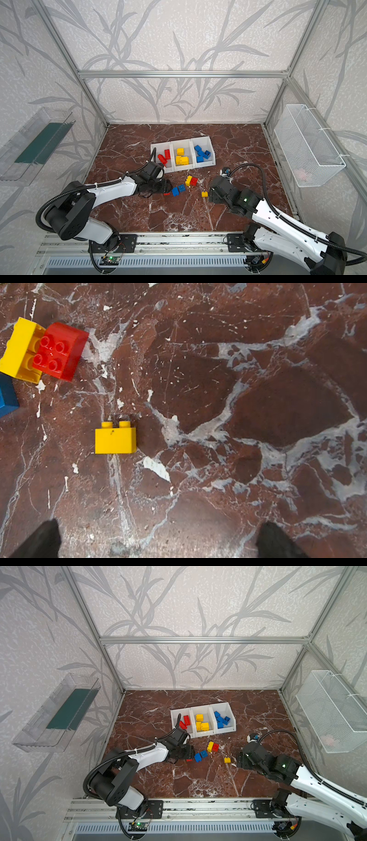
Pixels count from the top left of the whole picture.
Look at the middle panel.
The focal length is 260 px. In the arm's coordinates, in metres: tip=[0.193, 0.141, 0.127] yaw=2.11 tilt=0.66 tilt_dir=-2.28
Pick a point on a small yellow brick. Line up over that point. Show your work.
Small yellow brick: pixel (115, 436)
Where the gripper would land: (187, 475)
Gap right in the picture ~ -0.056 m
Gap up in the picture ~ 0.030 m
Picture right, in the arm's axes = (cos(yaw), sin(yaw)) = (cos(2.11), sin(2.11)) = (-0.513, 0.858)
Picture up, in the arm's axes = (-sin(yaw), cos(yaw)) = (-0.858, -0.513)
Move = gap right * picture right + gap up * picture up = -0.056 * (-0.513, 0.858) + 0.030 * (-0.858, -0.513) = (0.003, -0.063) m
Target = tip + move = (0.193, 0.141) + (0.003, -0.063) = (0.196, 0.078) m
Length of the move = sqrt(0.003**2 + (-0.063)**2) = 0.063 m
Lined up to begin with (within 0.02 m)? 0.063 >= 0.02, so no
